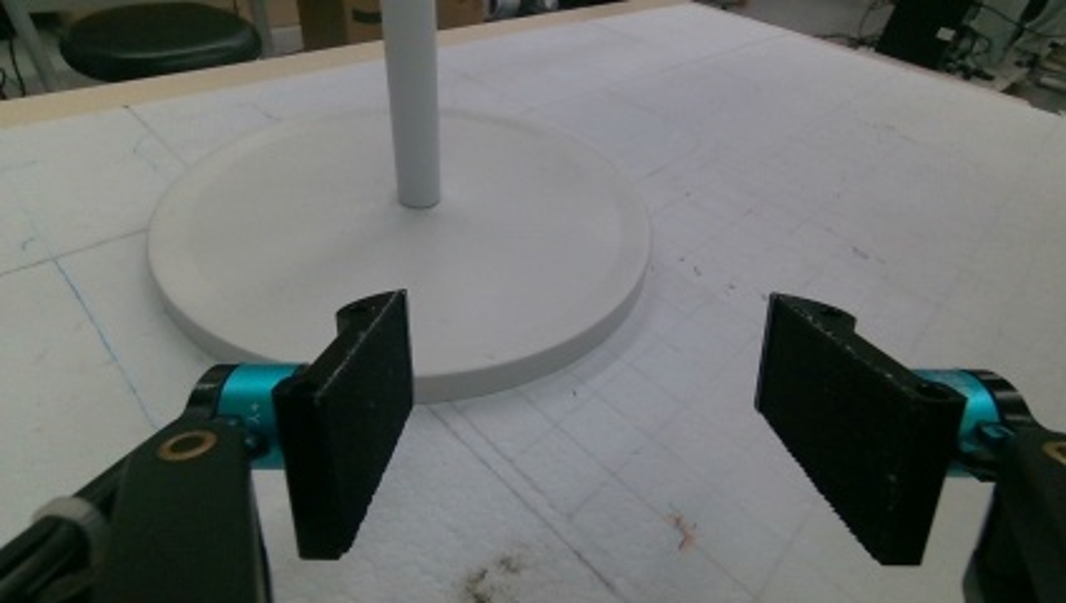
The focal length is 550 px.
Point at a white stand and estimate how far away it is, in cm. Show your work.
Position in the image: (287, 237)
Edges: (177, 185), (643, 281)
Apparent size = √((643 - 177)² + (281 - 185)²) = 476 px
Actual size ≈ 20.2 cm
Depth = focal length · actual size / apparent size = 550 · 20.2 / 476 = 23.3 cm
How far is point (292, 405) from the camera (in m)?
0.071
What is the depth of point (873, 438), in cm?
7.8
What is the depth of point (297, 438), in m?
0.072
